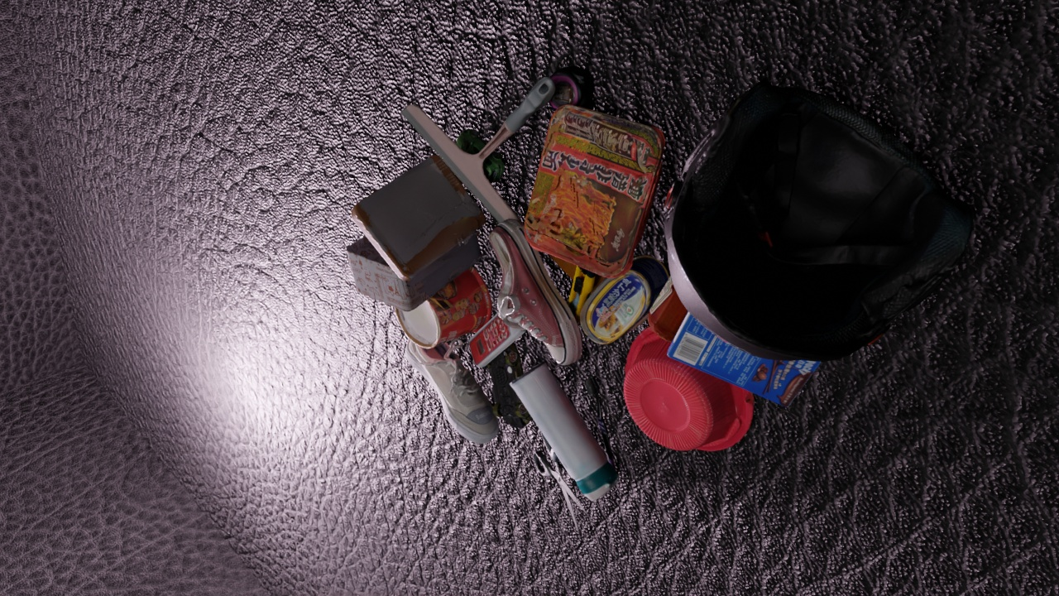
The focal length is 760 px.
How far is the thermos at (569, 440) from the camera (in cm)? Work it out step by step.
Opposite edges: (527, 373), (606, 493)
True size across the view ≈ 22.4 cm
Size in the image = √((606 - 527)² + (493 - 373)²) = 144 px
Distance = focal length × true size / size in the image = 760 × 22.4 / 144 = 118.2 cm
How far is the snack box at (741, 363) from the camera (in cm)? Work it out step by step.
Opposite edges: (674, 336), (805, 384)
True size across the view ≈ 16.5 cm
Size in the image = √((805 - 674)² + (384 - 336)²) = 140 px
Distance = focal length × true size / size in the image = 760 × 16.5 / 140 = 89.6 cm
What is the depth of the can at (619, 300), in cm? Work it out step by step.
Opposite edges: (583, 330), (665, 269)
True size across the view ≈ 13.7 cm
Size in the image = √((665 - 583)² + (330 - 269)²) = 102 px
Distance = focal length × true size / size in the image = 760 × 13.7 / 102 = 102.1 cm
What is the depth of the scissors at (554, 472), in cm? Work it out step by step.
Opposite edges: (533, 454), (578, 522)
True size across the view ≈ 13.2 cm
Size in the image = √((578 - 533)² + (522 - 454)²) = 82 px
Distance = focal length × true size / size in the image = 760 × 13.2 / 82 = 122.3 cm
